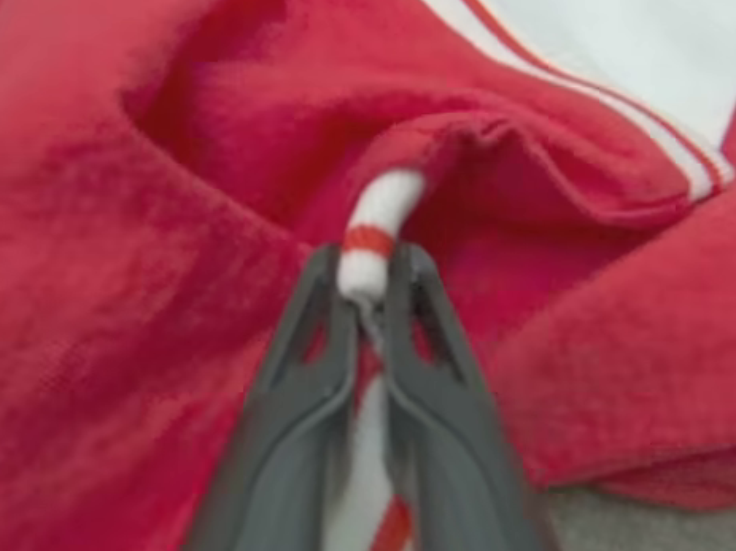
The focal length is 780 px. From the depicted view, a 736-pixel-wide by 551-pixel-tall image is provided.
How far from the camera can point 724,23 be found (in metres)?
0.179

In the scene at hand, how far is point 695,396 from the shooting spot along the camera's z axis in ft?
0.343

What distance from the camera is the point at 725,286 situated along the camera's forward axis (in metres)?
0.107

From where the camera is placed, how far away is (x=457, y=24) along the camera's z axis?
0.491ft

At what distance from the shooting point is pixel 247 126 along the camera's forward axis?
11.3 cm

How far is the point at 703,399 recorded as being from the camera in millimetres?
104

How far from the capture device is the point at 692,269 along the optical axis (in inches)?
4.26

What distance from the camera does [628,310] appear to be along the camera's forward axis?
107mm

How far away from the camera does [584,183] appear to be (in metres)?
0.119
